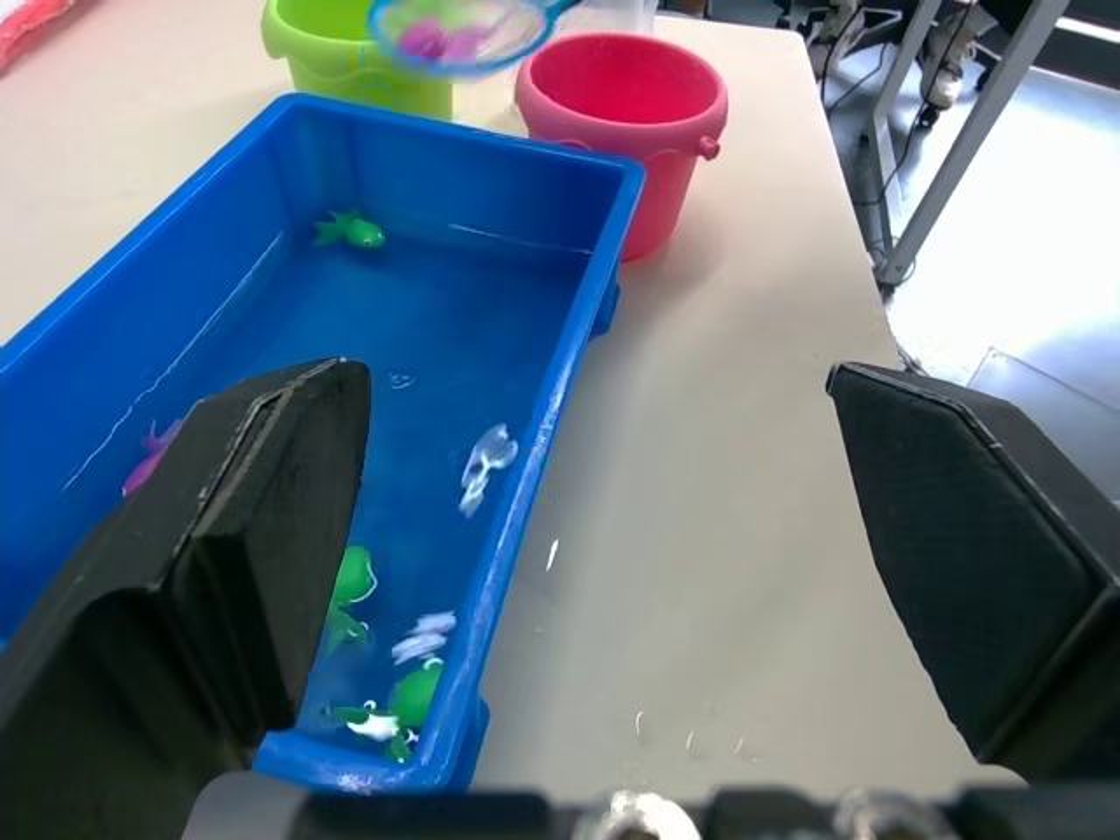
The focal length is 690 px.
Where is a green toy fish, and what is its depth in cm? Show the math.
Position in the image: (363, 235)
Edge pixels: (315, 226), (381, 231)
Apparent size = √((381 − 315)² + (231 − 226)²) = 66 px
Actual size ≈ 3.7 cm
Depth = focal length × actual size ÷ apparent size = 690 × 3.7 ÷ 66 = 38.7 cm
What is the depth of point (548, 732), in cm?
24.0
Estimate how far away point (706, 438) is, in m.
0.334
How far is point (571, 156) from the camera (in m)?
0.345
